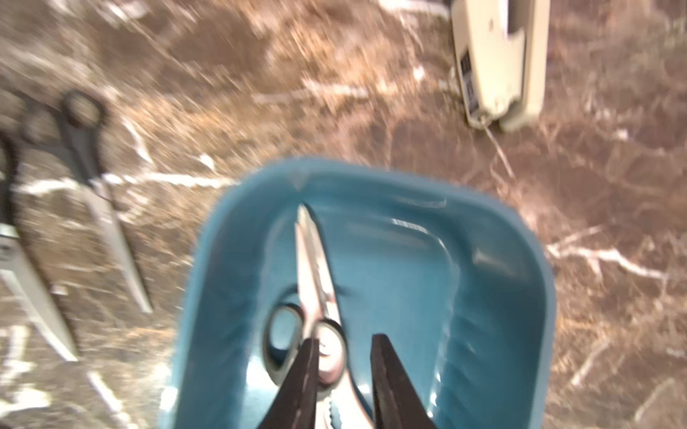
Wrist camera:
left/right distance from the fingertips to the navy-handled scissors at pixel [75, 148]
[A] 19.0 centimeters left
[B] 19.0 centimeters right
A
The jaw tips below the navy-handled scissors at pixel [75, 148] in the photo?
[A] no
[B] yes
B
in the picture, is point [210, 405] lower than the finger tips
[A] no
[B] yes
B
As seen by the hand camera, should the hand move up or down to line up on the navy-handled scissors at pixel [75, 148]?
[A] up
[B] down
A
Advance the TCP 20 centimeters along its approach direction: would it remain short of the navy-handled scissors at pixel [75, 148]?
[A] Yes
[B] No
B
